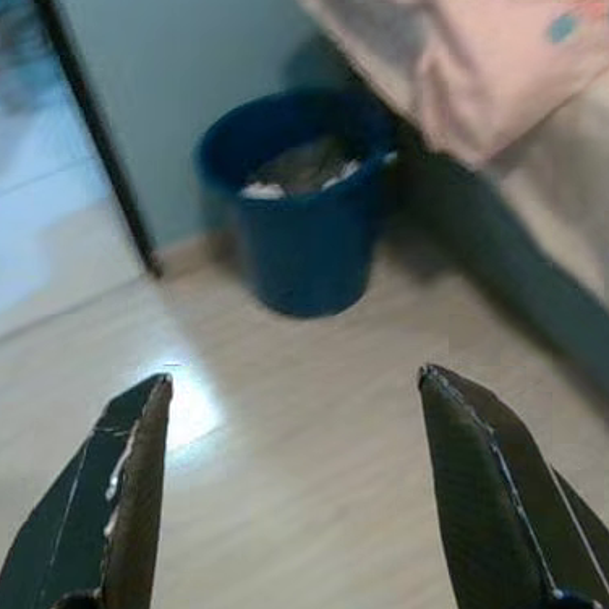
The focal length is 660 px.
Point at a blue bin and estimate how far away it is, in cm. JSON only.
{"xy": [308, 247], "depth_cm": 96.5}
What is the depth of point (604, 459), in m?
0.848
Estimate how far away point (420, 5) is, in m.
0.705
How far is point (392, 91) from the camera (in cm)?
79.4
